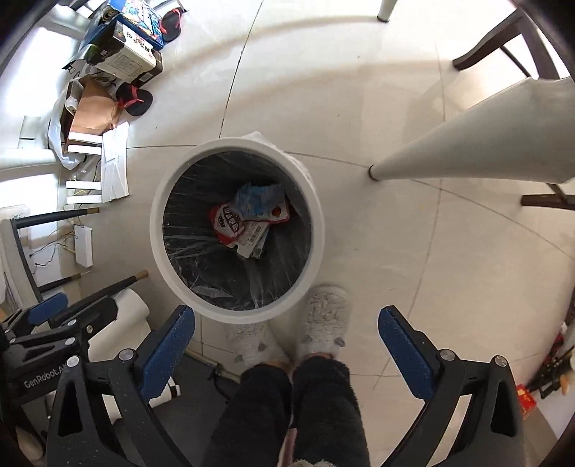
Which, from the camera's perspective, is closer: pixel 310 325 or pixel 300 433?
pixel 300 433

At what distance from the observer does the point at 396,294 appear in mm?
489

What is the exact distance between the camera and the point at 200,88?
0.451 meters

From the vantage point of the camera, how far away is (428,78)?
38.5cm

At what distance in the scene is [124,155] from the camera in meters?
0.485

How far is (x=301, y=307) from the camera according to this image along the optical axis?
50.8 centimetres

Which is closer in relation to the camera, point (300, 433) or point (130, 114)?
point (300, 433)

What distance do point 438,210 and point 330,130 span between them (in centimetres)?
32.0

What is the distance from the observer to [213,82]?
0.446 metres

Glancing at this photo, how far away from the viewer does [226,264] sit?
1.254 ft

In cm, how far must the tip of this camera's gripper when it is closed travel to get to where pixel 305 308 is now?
36.9

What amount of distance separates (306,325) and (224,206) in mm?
292

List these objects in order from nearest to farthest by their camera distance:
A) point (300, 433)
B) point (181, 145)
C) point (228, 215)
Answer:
point (300, 433)
point (228, 215)
point (181, 145)

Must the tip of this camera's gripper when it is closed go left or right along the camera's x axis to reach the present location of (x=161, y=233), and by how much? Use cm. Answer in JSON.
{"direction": "left", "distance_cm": 17.3}

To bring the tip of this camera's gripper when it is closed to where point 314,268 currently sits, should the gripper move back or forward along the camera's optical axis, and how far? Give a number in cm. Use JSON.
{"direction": "forward", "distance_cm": 12.4}

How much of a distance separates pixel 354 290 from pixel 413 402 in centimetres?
55.5

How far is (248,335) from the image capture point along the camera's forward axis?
1.522 feet

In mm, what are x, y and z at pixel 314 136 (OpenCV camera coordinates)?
(60, -235, 451)

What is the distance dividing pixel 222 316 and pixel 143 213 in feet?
1.464

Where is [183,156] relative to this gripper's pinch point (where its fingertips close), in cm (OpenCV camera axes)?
(-13.4, -14.6, 11.7)

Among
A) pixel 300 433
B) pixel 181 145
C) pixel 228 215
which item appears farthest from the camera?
pixel 181 145

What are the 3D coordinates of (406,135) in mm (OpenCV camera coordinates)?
(281, -252, 427)

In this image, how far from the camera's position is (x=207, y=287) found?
30.1 centimetres

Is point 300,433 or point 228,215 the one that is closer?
point 300,433

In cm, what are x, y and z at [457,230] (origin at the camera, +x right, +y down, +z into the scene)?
(43.3, -3.1, 44.7)

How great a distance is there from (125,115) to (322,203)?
673mm

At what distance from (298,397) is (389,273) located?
0.339m
